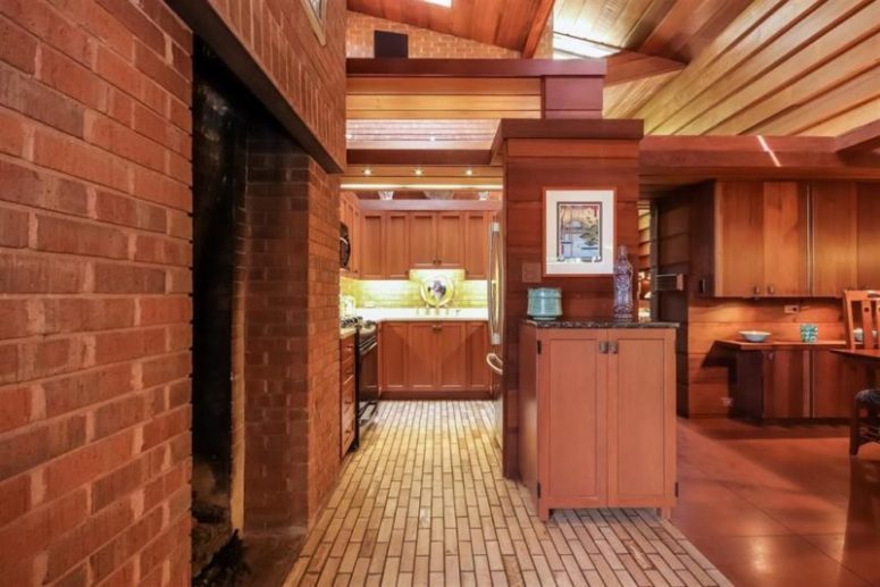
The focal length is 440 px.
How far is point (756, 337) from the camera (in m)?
4.234
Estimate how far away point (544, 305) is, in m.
2.832
